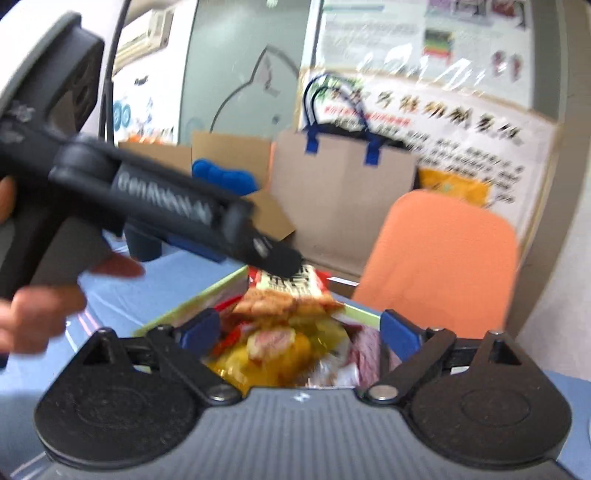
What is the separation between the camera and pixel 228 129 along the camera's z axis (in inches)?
50.72

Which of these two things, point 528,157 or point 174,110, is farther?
point 174,110

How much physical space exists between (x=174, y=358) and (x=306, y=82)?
1121 millimetres

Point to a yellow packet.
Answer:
(273,355)

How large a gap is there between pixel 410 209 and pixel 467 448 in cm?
62.3

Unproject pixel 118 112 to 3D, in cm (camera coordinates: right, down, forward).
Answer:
(-173.2, -125.9, 191.8)

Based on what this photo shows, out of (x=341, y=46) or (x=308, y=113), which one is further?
(x=341, y=46)

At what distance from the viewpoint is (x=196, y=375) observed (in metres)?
0.06

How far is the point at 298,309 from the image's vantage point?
0.24 metres

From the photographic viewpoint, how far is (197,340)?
0.10 m

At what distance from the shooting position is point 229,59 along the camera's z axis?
114.5 centimetres

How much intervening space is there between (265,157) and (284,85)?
0.47m

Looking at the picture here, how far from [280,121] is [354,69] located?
40.6cm

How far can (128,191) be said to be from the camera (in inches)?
3.85

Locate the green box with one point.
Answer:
(222,288)

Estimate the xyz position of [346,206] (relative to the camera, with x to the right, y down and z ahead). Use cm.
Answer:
(11.9, -11.6, 77.9)

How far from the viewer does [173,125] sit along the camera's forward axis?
4.986 ft

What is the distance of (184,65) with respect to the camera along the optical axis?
4.319ft

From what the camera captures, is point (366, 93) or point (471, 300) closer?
point (471, 300)
